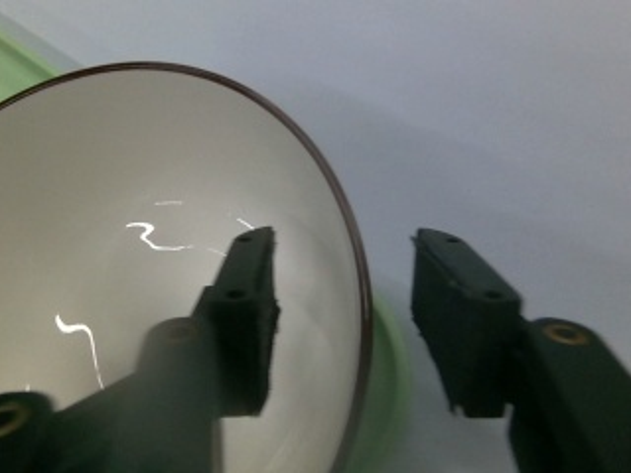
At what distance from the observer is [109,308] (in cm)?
12.5

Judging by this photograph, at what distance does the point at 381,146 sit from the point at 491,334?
0.093m

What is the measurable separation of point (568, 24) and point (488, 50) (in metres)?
0.029

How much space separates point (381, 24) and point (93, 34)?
0.135 metres

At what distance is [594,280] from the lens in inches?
4.81

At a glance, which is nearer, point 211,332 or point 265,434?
point 211,332

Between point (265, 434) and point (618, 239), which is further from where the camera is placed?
point (618, 239)

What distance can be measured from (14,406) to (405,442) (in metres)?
0.096

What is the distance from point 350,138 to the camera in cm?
15.3

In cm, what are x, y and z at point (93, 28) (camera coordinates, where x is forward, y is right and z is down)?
(20.1, -10.6, -9.9)

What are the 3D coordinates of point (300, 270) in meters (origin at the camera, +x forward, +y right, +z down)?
(0.114, -0.004, 0.009)

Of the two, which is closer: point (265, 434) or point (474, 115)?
point (265, 434)

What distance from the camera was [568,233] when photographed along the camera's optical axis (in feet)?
0.420

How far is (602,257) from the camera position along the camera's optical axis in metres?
0.124

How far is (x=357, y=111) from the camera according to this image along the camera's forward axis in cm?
15.7

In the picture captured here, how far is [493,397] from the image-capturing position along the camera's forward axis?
73mm

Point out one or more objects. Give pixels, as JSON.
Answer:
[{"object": "bowl", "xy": [87, 245]}]

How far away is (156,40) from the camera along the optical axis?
0.190m
